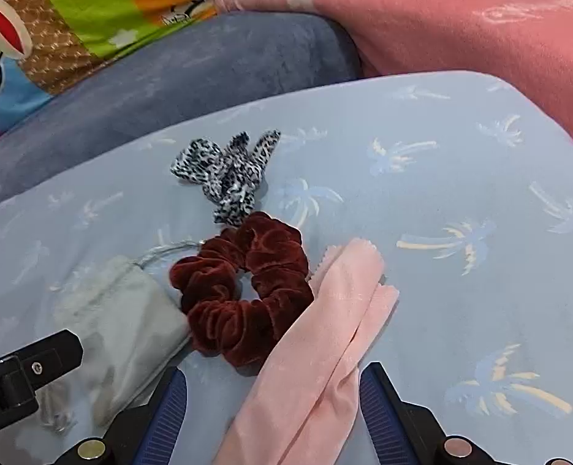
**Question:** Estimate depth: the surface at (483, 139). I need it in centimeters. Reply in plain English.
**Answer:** Maybe 25.0 centimeters.

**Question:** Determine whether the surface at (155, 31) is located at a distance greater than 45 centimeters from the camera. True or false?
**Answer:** True.

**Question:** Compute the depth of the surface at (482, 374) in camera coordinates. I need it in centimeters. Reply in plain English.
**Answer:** I'd estimate 14.0 centimeters.

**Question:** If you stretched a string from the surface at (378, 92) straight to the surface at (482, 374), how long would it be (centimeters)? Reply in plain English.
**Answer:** The distance is about 26.4 centimeters.

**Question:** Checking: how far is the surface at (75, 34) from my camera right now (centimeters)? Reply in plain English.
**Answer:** 65.6 centimeters or so.

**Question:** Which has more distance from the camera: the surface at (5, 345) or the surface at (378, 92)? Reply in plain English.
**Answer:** The surface at (378, 92), it's more distant.

